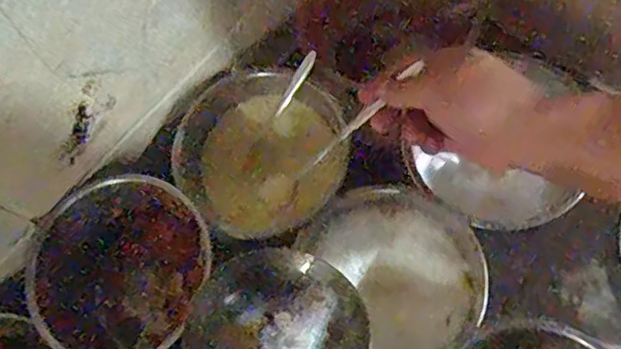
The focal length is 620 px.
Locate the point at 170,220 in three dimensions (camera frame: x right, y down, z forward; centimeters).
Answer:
(-11.6, 3.8, 51.3)

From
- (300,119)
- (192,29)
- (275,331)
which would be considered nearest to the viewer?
(275,331)

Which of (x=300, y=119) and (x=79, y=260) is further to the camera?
(x=300, y=119)

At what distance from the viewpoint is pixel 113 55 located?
46.1cm

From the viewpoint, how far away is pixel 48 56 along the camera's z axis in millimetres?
419

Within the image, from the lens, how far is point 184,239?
20.07 inches

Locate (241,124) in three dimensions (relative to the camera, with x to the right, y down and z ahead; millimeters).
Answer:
(-65, -47, 576)

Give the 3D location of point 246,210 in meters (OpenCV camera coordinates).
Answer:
(-0.057, 0.032, 0.551)

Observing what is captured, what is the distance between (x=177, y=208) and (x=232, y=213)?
2.03 inches

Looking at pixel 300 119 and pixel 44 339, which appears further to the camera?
pixel 300 119

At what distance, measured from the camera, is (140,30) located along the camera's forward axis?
46.7 centimetres

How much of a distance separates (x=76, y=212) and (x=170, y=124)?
11.1cm

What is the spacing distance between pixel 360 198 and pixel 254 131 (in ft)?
0.409

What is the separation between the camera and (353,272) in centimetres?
52.5

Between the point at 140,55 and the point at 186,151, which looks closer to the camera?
the point at 140,55

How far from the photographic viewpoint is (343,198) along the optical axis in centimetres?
52.7

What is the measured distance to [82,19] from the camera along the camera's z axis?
41.8 cm

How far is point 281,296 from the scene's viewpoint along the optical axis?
48.3 cm

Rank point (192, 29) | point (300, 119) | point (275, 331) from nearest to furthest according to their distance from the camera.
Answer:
point (275, 331), point (192, 29), point (300, 119)

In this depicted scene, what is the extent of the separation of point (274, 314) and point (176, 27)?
0.244 m

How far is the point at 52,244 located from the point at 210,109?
0.179m

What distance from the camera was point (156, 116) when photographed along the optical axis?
541mm

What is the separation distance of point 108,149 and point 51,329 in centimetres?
15.2
